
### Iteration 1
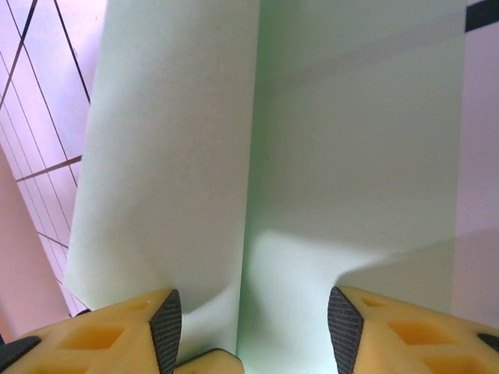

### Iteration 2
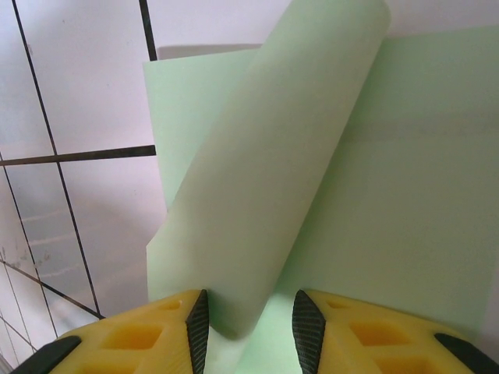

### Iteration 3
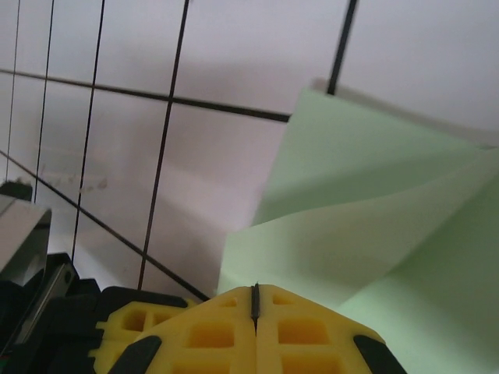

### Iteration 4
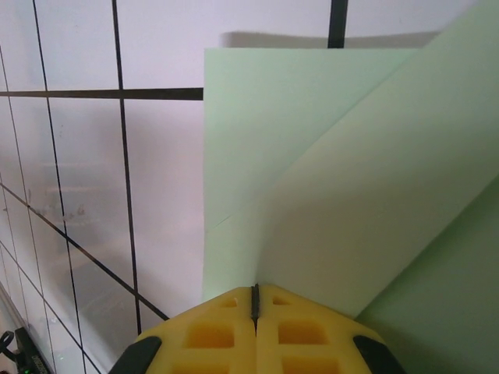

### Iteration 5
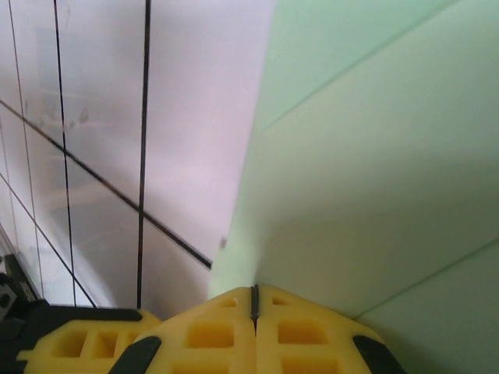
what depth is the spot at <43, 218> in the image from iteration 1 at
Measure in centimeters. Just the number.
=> 47.3
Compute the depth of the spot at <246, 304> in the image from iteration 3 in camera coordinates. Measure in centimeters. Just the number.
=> 7.7
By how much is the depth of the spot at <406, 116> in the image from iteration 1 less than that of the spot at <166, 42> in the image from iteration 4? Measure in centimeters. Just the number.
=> 4.3
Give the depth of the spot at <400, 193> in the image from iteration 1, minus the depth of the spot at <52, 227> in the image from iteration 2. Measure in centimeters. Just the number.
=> -13.1
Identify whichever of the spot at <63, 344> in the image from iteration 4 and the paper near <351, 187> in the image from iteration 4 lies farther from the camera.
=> spot at <63, 344> in the image from iteration 4
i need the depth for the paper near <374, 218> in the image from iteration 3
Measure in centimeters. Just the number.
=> 11.0
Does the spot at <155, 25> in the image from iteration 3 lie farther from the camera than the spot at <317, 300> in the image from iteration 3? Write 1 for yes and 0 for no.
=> 1
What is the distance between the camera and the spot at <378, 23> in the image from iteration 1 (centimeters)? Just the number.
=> 6.1
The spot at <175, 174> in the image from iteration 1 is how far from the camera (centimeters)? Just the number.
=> 9.0
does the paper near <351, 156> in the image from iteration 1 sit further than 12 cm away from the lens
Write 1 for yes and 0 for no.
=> 0
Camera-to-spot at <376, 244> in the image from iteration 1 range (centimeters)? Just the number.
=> 7.8
